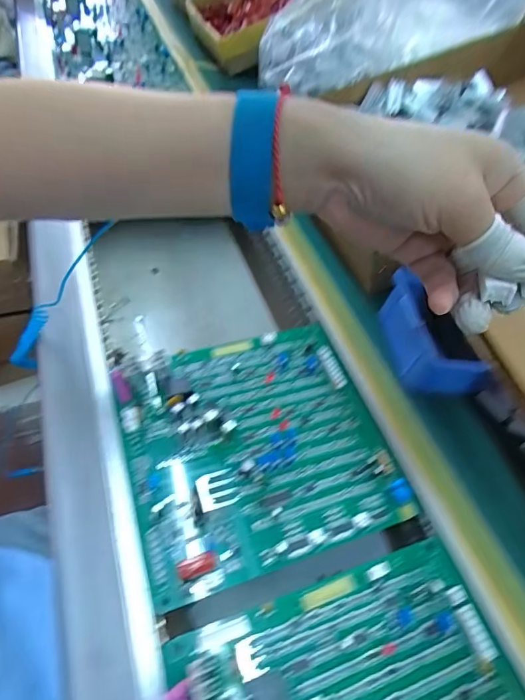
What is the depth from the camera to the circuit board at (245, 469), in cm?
31.6
